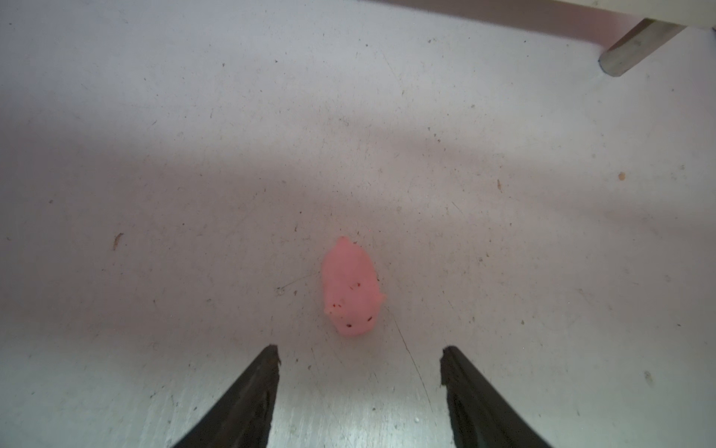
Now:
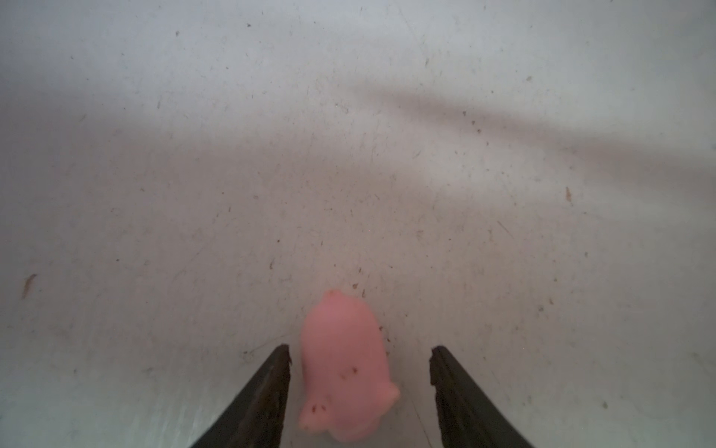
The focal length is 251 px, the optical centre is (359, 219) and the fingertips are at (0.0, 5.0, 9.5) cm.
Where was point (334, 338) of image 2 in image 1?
[345, 265]
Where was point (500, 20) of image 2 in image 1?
[453, 65]
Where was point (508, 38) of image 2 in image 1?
[458, 78]
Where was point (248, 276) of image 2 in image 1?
[279, 236]
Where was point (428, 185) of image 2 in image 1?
[404, 176]
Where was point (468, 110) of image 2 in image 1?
[431, 126]
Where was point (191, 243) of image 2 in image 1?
[237, 213]
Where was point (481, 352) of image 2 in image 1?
[441, 288]
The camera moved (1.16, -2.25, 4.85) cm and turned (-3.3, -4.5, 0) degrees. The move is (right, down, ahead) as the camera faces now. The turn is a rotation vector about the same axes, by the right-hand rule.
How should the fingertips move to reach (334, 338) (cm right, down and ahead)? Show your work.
Same point in image 1: (345, 265)
Lens distortion: small
Corrected for the turn = (345, 265) rotated by (3.3, 4.5, 0) degrees = (365, 250)
Shift in y = 250 - 338 = -88 px
Pixels from centre = 250 - 219 = 31 px
Depth = (focal length × move down - pixels from centre × move ahead) / shift = (251 × (-2.25) - 31 × 4.85) / (-88) = (-564.75 - 150.35) / (-88) = -715.1 / (-88) = 8.1 cm
Right of the camera ≈ -0.8 cm
Down from the camera ≈ 3.6 cm
Offset = (right, down, depth) - fingertips = (-0.8, 3.6, 8.1) - (0.0, 5.0, 9.5) = (-0.8, -1.4, -1.4) cm
Between the fingers? no
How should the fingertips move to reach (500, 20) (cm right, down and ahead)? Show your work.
Same point in image 1: (453, 65)
Lens distortion: small
Corrected for the turn = (453, 65) rotated by (3.3, 4.5, 0) degrees = (480, 39)
Shift in x = 480 - 500 = -20 px
Pixels from centre = 480 - 359 = 121 px
Depth = (focal length × move right - pixels from centre × move ahead) / shift = (251 × 1.16 - 121 × 4.85) / (-20) = (291.16 - 586.85) / (-20) = -295.69 / (-20) = 14.8 cm
Right of the camera ≈ 8.3 cm
Down from the camera ≈ -11.0 cm
Offset = (right, down, depth) - fingertips = (8.3, -11.0, 14.8) - (0.0, 5.0, 9.5) = (8.3, -16.0, 5.3) cm
Between the fingers? no
